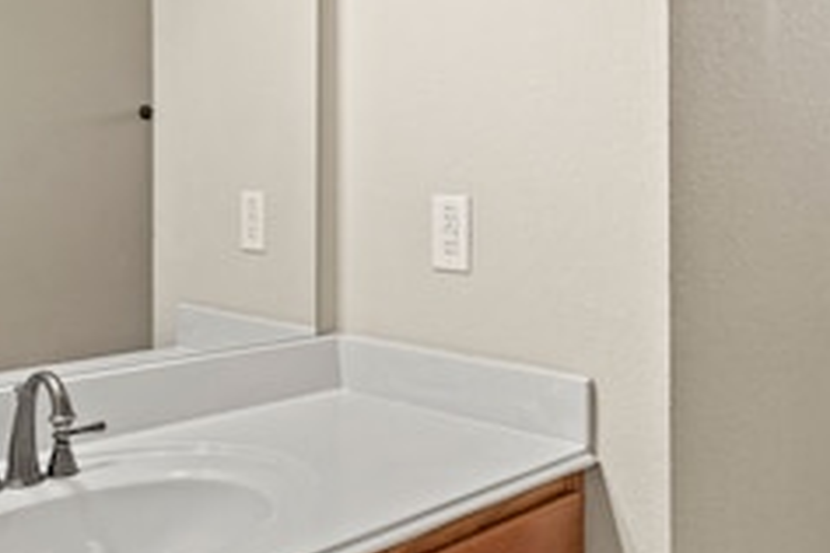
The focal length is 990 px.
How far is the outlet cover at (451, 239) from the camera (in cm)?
157.8
